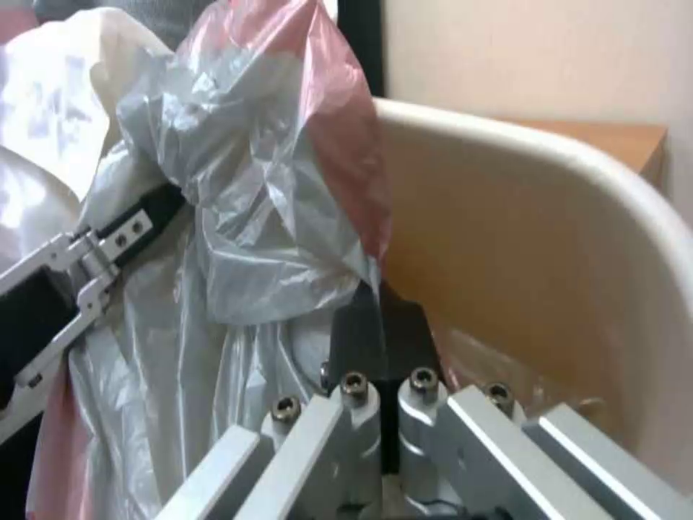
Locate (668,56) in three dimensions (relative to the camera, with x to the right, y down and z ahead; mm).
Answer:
(405, -193, 438)

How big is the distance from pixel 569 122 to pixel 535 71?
81 millimetres

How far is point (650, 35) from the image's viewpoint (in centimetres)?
44.3

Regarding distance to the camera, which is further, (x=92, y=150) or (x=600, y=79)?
(x=600, y=79)

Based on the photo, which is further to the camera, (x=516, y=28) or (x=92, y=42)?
(x=516, y=28)

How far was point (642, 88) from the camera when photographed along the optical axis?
464mm

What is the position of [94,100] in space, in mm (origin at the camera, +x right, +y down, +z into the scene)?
(-233, -111, 320)

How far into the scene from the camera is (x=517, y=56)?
565 mm

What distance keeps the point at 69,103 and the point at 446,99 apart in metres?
0.59

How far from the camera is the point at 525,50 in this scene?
55.3cm

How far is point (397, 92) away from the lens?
0.76 m

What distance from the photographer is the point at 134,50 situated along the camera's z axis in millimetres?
352

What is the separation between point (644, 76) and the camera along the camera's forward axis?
45.9 centimetres

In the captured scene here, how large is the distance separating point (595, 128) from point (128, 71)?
1.914 feet

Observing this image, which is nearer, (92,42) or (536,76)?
(92,42)

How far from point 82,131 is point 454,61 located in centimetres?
58.0

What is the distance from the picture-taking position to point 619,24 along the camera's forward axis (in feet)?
1.51

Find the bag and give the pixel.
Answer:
[252, 180]
